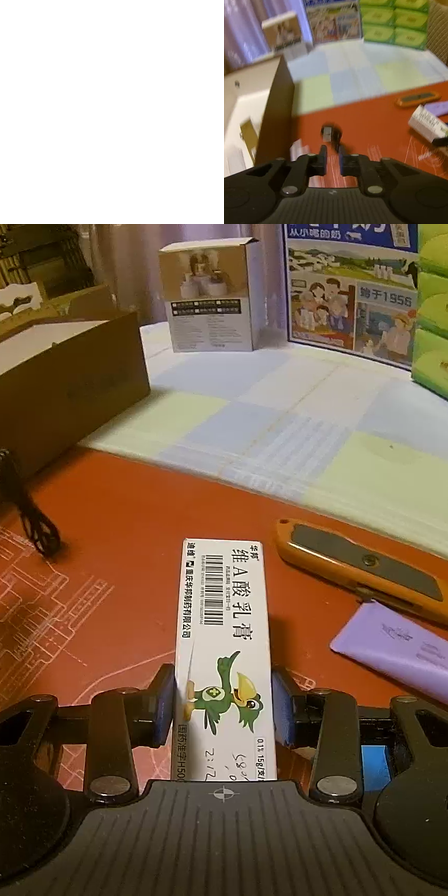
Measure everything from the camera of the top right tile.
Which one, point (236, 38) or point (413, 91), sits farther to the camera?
point (236, 38)

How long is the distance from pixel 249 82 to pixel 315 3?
15.32 inches

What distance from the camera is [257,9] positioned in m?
0.944

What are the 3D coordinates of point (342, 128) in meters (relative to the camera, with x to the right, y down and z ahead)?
(0.013, 0.037, 0.323)

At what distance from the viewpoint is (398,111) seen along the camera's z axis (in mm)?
327

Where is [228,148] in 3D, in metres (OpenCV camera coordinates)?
(-0.308, 0.105, 0.320)

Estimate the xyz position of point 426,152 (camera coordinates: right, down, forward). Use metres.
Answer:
(0.189, 0.083, 0.252)

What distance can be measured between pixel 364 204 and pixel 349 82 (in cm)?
38.6

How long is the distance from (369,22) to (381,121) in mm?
406

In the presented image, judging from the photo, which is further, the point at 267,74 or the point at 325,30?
the point at 325,30

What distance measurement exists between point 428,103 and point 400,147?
0.155 meters

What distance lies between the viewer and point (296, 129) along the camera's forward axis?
13.33 inches

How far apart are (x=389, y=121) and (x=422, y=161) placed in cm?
11.8

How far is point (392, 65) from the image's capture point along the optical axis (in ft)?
1.454

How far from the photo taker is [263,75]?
39.8 centimetres

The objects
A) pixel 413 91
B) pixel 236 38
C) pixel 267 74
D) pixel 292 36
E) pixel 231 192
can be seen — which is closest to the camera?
pixel 231 192

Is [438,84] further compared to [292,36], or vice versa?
[292,36]

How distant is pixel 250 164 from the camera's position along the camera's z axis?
28.7 centimetres

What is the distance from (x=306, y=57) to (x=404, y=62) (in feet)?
1.244

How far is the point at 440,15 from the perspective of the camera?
533 millimetres

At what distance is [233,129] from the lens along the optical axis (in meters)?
0.360

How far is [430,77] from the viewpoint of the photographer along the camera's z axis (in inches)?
15.09

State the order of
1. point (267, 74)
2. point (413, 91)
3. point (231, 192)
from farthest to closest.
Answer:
point (267, 74) → point (413, 91) → point (231, 192)
